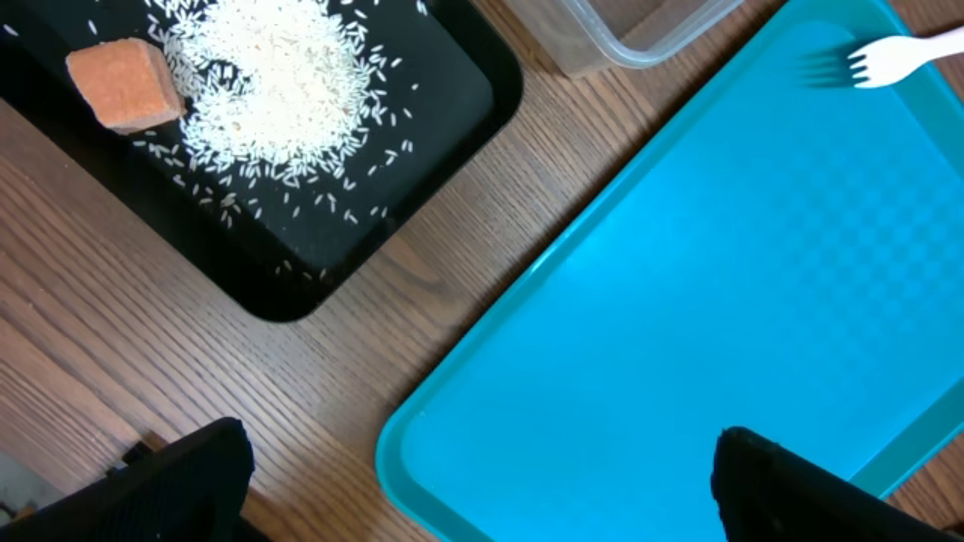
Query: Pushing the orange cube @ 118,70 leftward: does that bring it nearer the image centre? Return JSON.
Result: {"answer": "no"}
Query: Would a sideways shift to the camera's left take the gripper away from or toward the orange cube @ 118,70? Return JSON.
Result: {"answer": "toward"}
